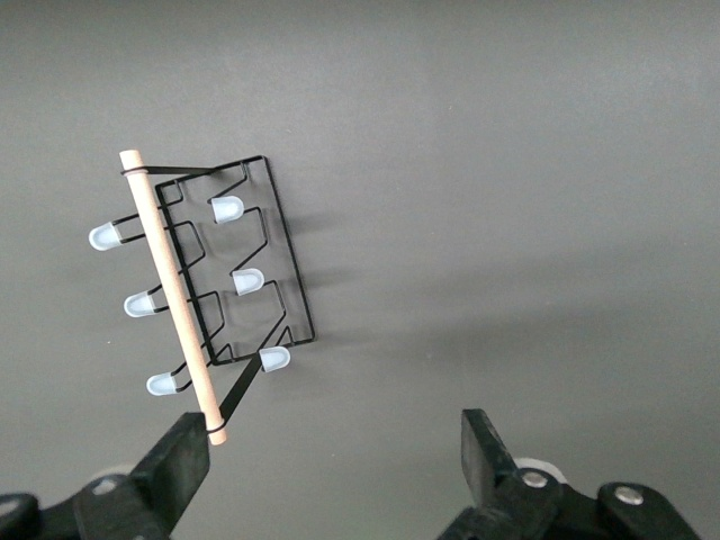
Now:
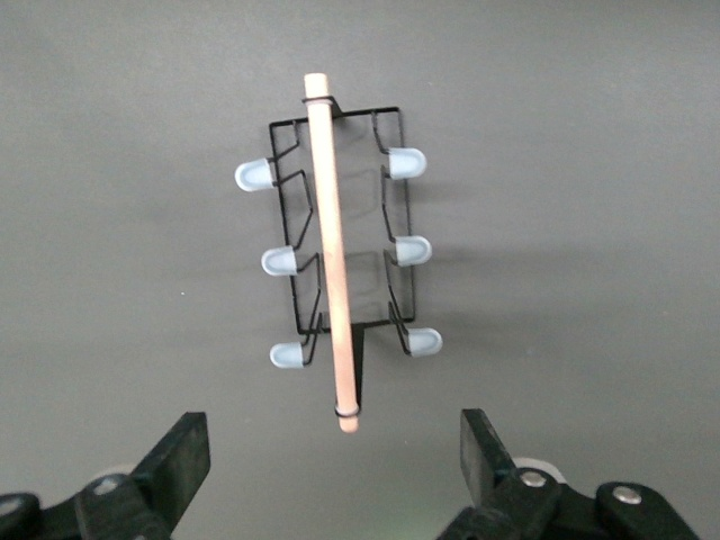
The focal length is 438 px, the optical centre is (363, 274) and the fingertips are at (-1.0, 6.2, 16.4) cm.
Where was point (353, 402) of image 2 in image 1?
[218, 417]
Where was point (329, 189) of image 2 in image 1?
[157, 241]
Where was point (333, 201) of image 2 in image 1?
[162, 249]
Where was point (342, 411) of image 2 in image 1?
[209, 427]
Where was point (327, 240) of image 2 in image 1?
[164, 283]
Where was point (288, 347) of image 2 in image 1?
[161, 377]
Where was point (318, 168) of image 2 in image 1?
[145, 225]
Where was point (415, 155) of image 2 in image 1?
[234, 201]
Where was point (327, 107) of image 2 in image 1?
[142, 175]
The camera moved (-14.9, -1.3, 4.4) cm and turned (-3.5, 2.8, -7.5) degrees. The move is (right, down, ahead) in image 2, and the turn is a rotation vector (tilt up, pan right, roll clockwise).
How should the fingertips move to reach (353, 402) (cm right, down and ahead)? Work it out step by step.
In image 1: (218, 417)
Lens distortion: small
Corrected for the turn = (218, 417) rotated by (3.5, -2.8, 7.5) degrees = (181, 369)
Disparity in x = 181 - 353 = -172 px
Pixels from centre = 181 - 363 = -182 px
Depth = (focal length * move right - pixels from centre * move ahead) / disparity = (438 * (-14.9) - (-182) * 4.4) / (-172) = (-6526.2 - (-800.8)) / (-172) = -5725.4 / (-172) = 33.3 cm
Right of the camera = (x - centre x) * depth / focal length = (353 - 363) * 33.3 / 438 = -0.8 cm
Down from the camera = (y - centre y) * depth / focal length = (402 - 274) * 33.3 / 438 = 9.7 cm
From the fingertips = (right, down, depth) - fingertips = (-0.8, 9.7, 33.3) - (-1.0, 6.2, 16.4) = (0.2, 3.5, 16.9) cm
Between the fingers? no
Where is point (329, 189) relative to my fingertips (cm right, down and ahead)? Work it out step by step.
In image 1: (157, 241)
Lens distortion: small
Corrected for the turn = (157, 241) rotated by (3.5, -2.8, 7.5) degrees = (136, 184)
Disparity in x = 136 - 329 = -193 px
Pixels from centre = 136 - 363 = -227 px
Depth = (focal length * move right - pixels from centre * move ahead) / disparity = (438 * (-14.9) - (-227) * 4.4) / (-193) = (-6526.2 - (-998.8)) / (-193) = -5527.4 / (-193) = 28.6 cm
Right of the camera = (x - centre x) * depth / focal length = (329 - 363) * 28.6 / 438 = -2.2 cm
Down from the camera = (y - centre y) * depth / focal length = (189 - 274) * 28.6 / 438 = -5.6 cm
From the fingertips = (right, down, depth) - fingertips = (-2.2, -5.6, 28.6) - (-1.0, 6.2, 16.4) = (-1.2, -11.8, 12.2) cm
Between the fingers? no
